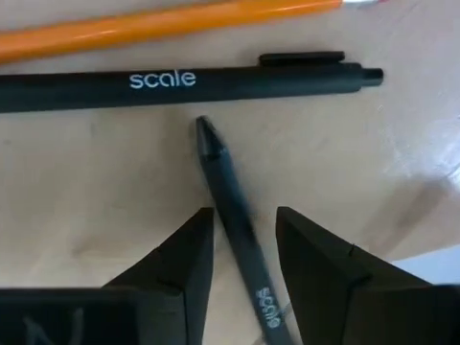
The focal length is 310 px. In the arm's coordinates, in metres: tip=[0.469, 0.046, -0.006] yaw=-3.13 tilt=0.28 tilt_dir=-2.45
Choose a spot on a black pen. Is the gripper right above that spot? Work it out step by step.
Black pen: at (225, 187)
Spot straight below the gripper: (250, 224)
Offset right in the picture ≈ -0.009 m
Offset up in the picture ≈ 0.014 m
Picture right, in the arm's axes = (cos(yaw), sin(yaw)) = (cos(-3.13), sin(-3.13)) = (-1.000, -0.012)
Picture up, in the arm's axes = (-sin(yaw), cos(yaw)) = (0.012, -1.000)
Move = offset right × picture right + offset up × picture up = -0.009 × (-1.000, -0.012) + 0.014 × (0.012, -1.000) = (0.009, -0.014) m
Target = tip + move = (0.469, 0.046) + (0.009, -0.014) = (0.478, 0.032) m
Distance to move = √(0.009² + (-0.014)²) = 0.017 m
Lined up (within 0.02 m)? 0.017 < 0.02, so yes
